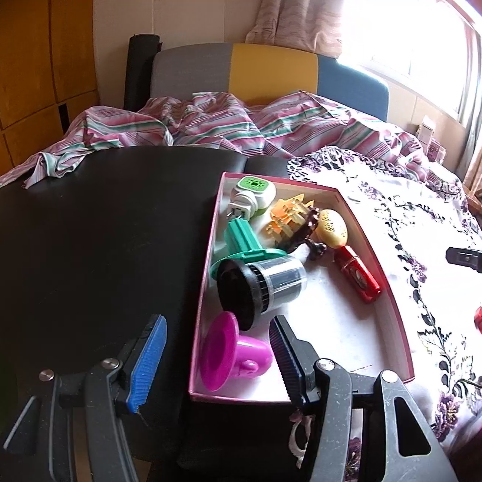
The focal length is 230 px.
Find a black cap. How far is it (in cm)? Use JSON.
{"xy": [242, 288], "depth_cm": 16.8}
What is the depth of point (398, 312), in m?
0.165
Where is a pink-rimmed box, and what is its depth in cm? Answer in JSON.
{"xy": [363, 337], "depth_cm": 18.0}
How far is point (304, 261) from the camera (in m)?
0.246
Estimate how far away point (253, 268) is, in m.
0.174
